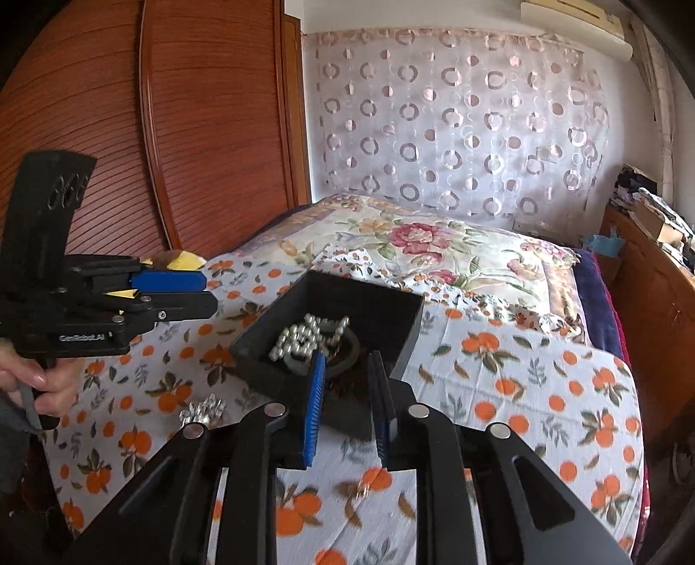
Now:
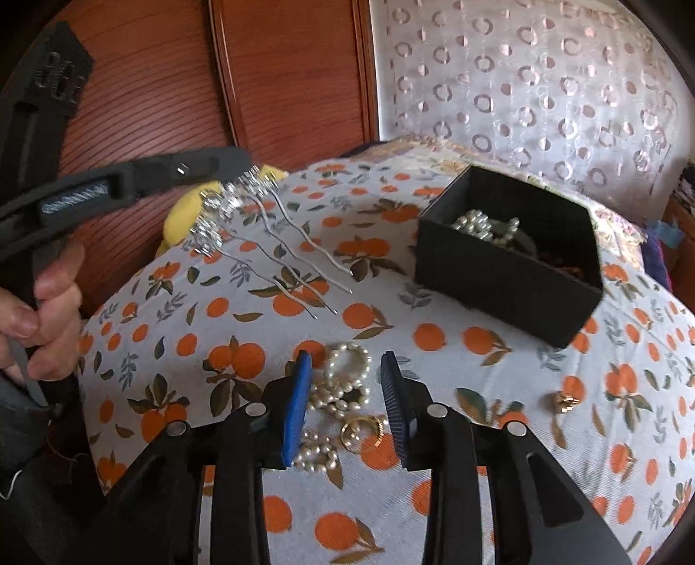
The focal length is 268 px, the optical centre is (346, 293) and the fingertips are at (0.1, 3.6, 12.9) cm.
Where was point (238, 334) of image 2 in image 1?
[137, 424]
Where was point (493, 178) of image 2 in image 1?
[327, 281]
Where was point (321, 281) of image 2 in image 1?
[187, 385]
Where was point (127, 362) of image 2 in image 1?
[75, 438]
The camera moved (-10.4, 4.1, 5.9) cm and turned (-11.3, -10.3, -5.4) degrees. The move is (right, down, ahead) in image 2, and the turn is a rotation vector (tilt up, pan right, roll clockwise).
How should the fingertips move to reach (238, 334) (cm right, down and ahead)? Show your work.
In image 1: (137, 424)
Lens distortion: too large to triangulate
Depth by eye ~ 17.8 cm
Right of the camera ~ -7.6 cm
Down from the camera ~ 2.9 cm
From the fingertips = (right, down, depth) - fingertips = (-7.6, 2.9, 17.8) - (0.1, 3.6, 12.9) = (-7.7, -0.7, 4.9) cm
Between the fingers? no
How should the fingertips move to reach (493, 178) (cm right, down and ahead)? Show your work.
In image 1: (327, 281)
Lens distortion: too large to triangulate
Depth by eye ~ 20.6 cm
Right of the camera ~ 13.8 cm
Down from the camera ~ -10.7 cm
From the fingertips = (right, down, depth) - fingertips = (13.8, -10.7, 20.6) - (0.1, 3.6, 12.9) = (13.7, -14.3, 7.7) cm
Between the fingers? no
